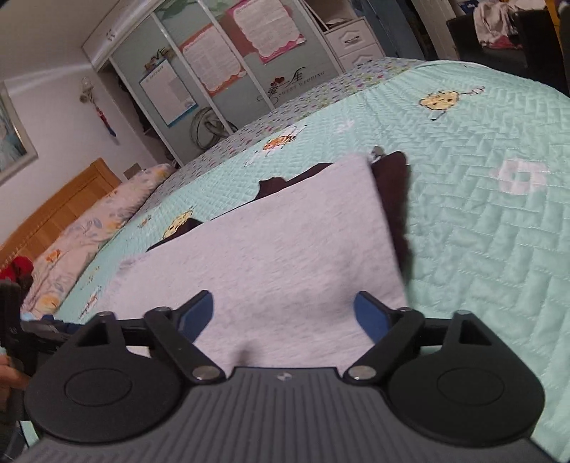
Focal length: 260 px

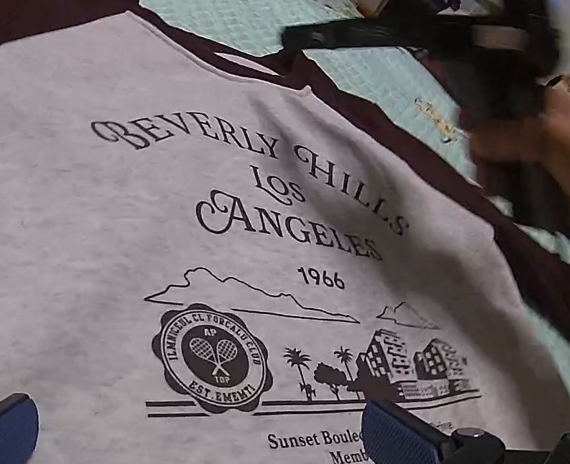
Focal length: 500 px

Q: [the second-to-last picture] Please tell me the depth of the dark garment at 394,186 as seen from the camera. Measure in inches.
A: 8.0 in
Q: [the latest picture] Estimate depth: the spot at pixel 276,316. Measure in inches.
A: 8.5 in
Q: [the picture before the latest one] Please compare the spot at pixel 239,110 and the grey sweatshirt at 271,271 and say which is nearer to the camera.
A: The grey sweatshirt at 271,271
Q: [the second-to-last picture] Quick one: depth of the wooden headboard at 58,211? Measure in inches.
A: 53.3 in
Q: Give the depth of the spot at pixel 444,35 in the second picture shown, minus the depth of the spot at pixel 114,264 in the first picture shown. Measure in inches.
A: -16.7 in
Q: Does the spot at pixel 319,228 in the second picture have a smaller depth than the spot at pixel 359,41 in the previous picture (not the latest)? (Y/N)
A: Y
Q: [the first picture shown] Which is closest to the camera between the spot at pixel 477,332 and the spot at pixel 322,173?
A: The spot at pixel 477,332
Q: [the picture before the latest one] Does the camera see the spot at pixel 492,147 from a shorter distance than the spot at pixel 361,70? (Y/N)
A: Y
